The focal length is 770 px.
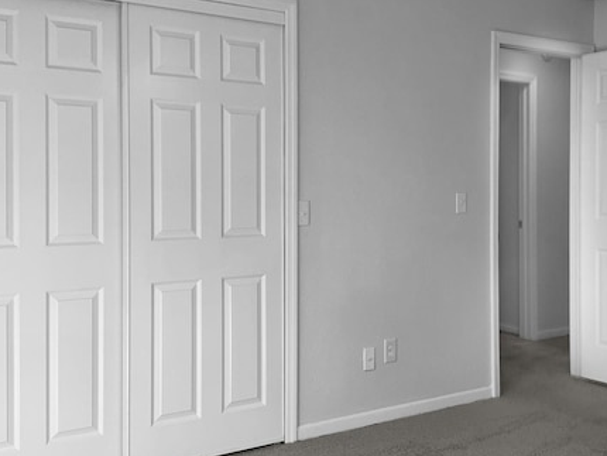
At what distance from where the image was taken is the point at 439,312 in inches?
165

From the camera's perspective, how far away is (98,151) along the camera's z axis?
3211 mm

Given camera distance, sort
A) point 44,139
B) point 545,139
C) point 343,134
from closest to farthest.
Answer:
point 44,139 → point 343,134 → point 545,139

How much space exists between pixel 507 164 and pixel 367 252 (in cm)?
289

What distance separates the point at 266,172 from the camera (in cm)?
360

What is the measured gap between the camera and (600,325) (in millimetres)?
4665

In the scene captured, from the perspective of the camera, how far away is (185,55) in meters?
3.38

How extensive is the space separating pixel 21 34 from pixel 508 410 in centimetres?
302

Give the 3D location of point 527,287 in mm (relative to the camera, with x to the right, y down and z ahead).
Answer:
(1815, 481, 6145)

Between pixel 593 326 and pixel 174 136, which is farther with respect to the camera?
pixel 593 326

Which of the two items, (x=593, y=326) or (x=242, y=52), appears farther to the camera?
(x=593, y=326)

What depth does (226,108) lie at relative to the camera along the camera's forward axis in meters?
3.48

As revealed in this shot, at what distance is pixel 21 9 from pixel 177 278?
1.25 meters

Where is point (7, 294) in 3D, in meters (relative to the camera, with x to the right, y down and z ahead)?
(-1.13, 0.26, 3.04)

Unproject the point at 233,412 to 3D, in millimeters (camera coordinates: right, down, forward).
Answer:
(-319, 849, 3567)

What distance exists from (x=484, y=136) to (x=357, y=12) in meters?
1.05

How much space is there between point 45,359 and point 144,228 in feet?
2.14

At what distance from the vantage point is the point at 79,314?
3.19 meters

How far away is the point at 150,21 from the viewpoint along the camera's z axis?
330 cm

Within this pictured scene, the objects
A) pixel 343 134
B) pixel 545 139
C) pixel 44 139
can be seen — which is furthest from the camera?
pixel 545 139

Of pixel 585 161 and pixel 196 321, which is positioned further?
pixel 585 161

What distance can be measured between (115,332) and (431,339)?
5.70 ft

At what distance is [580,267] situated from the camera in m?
4.78
